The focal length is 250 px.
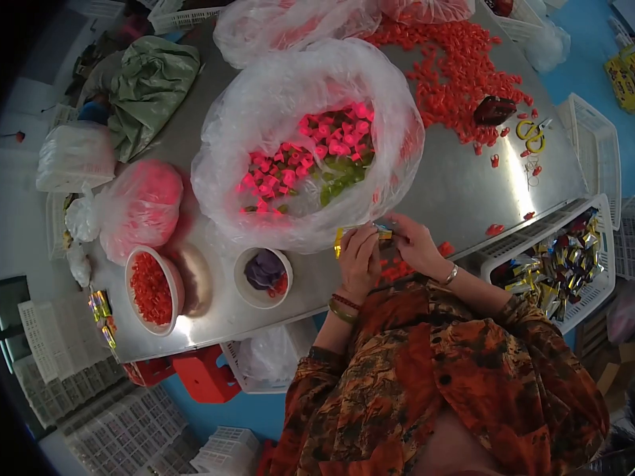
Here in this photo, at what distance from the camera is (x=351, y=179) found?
0.597 meters

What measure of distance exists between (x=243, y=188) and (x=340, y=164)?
0.910 ft

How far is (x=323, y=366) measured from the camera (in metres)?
0.395

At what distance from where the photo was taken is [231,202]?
59.4 centimetres

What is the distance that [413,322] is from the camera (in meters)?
0.365

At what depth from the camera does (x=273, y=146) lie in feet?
1.807

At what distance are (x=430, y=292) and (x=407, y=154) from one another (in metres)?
0.304

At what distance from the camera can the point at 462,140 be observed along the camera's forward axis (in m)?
0.533

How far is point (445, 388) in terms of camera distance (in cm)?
18.5

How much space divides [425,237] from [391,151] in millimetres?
222

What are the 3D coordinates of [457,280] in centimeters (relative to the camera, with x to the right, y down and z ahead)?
(23.2, 7.2, 35.6)

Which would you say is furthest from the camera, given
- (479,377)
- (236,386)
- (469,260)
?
(236,386)

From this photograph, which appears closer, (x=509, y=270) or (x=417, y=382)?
(x=417, y=382)

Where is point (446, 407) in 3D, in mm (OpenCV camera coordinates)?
(113, 159, 163)

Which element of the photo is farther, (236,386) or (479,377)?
(236,386)

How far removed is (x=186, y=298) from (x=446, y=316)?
31.92 inches

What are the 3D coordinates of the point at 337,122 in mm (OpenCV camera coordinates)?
(45, -306, 596)

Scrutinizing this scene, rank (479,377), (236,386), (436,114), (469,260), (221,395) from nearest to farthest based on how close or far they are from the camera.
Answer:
(479,377) → (436,114) → (469,260) → (221,395) → (236,386)

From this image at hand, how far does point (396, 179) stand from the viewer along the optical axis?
0.525 meters

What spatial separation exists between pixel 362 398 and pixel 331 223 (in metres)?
0.441

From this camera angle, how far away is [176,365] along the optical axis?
1.056 m

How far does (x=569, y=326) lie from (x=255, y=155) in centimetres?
112.0

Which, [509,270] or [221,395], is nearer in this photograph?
[509,270]
